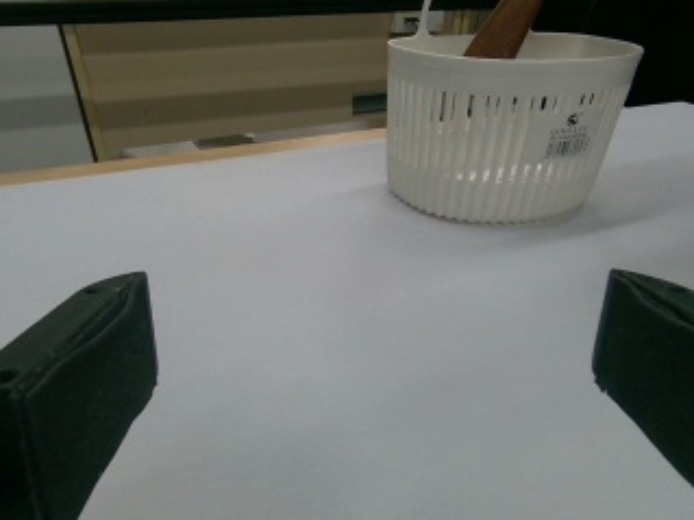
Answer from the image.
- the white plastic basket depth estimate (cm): 27
